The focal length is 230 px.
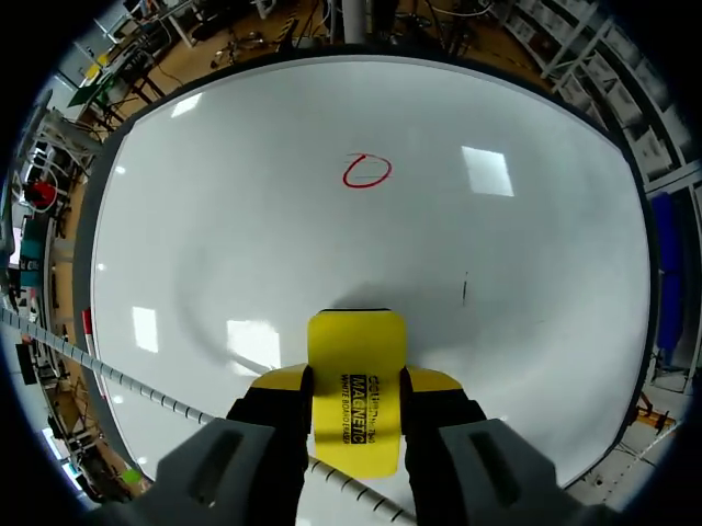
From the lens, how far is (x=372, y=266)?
0.15m

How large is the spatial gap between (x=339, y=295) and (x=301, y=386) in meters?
0.08

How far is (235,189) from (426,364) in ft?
0.63

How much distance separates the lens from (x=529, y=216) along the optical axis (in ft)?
0.49

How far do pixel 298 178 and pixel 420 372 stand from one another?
5.78 inches

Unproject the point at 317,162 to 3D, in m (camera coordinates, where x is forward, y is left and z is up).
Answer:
(0.157, 0.029, 0.078)

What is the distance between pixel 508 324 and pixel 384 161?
0.502ft

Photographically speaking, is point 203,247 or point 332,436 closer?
point 332,436

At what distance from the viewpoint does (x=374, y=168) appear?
0.15 metres

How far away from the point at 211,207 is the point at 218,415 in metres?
0.18

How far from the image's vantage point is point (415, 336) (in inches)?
5.70

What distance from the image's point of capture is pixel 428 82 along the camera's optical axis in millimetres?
163

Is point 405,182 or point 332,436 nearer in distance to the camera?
point 332,436

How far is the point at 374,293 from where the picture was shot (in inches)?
5.82

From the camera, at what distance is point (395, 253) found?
5.90 inches

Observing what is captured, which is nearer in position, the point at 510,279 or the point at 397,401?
the point at 397,401

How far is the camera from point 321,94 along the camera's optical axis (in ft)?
0.54

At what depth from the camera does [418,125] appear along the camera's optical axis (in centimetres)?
15.8

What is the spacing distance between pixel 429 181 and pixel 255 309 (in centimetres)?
15.4

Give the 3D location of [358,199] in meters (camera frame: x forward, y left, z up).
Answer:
(0.154, -0.001, 0.047)

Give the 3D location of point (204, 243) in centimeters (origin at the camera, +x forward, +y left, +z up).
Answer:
(15.5, 12.1, 2.0)
